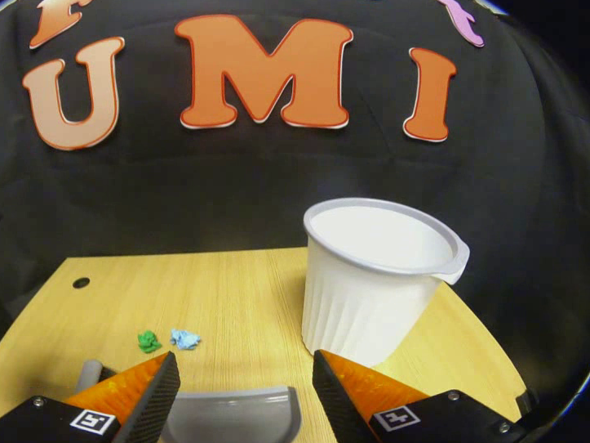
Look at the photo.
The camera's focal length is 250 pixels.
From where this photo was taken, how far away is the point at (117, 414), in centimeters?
4.2cm.

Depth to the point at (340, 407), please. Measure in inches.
3.0in.

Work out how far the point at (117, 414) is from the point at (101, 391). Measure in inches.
0.8in.

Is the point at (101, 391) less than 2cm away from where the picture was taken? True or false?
False.

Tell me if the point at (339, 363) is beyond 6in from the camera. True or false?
False.

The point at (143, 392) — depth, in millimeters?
63mm.

